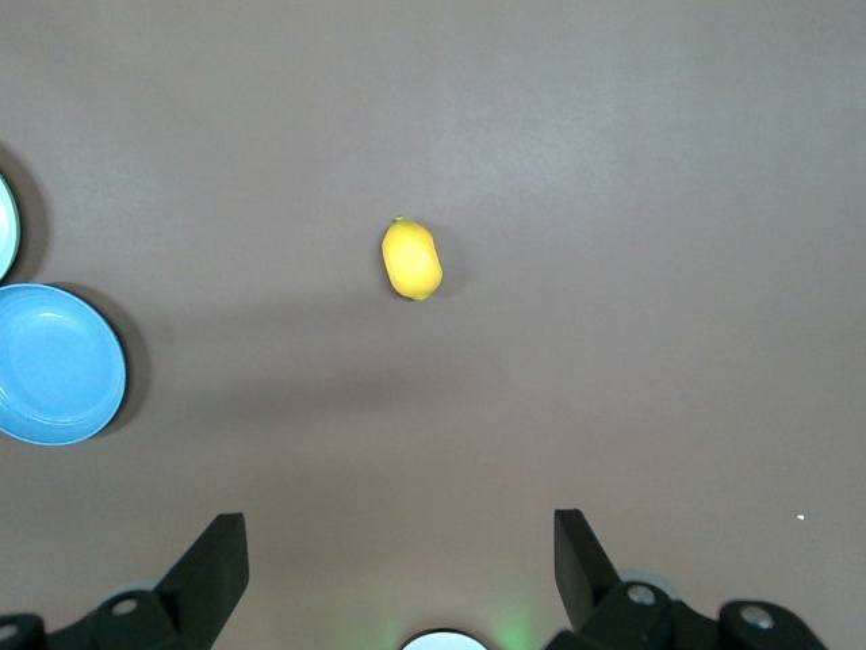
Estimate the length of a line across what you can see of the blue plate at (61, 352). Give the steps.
Physical size ≈ 19.0 cm
Edges: (62, 290), (62, 443)
Apparent size = 443 - 290 = 153 px
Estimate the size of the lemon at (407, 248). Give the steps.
Physical size ≈ 9.3 cm
Edges: (399, 216), (422, 300)
Apparent size = √((422 - 399)² + (300 - 216)²) = 87 px
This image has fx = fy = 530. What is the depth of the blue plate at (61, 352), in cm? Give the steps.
Depth = focal length × physical size / apparent size = 530 × 19.0 / 153 = 65.8 cm
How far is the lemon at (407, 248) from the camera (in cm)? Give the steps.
Depth = focal length × physical size / apparent size = 530 × 9.3 / 87 = 56.7 cm
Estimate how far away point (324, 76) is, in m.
0.561
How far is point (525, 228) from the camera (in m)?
0.591
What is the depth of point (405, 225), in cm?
55.5
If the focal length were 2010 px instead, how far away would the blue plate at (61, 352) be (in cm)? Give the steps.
Depth = focal length × physical size / apparent size = 2010 × 19.0 / 153 = 249.6 cm
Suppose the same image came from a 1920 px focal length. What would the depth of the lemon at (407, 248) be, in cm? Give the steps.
Depth = focal length × physical size / apparent size = 1920 × 9.3 / 87 = 205.2 cm
